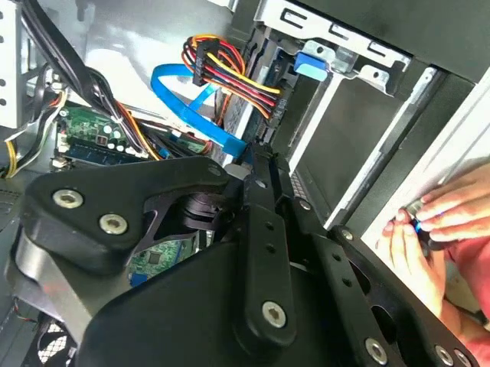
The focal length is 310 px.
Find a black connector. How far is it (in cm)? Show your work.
Pixel: (207, 46)
Opposite edges: (198, 85), (210, 40)
Apparent size = √((210 − 198)² + (85 − 40)²) = 47 px
True size ≈ 2.5 cm
Depth = focal length × true size / apparent size = 310 × 2.5 / 47 = 16.5 cm
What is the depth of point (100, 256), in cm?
6.4
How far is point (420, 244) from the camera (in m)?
0.43
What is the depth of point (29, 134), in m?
0.31
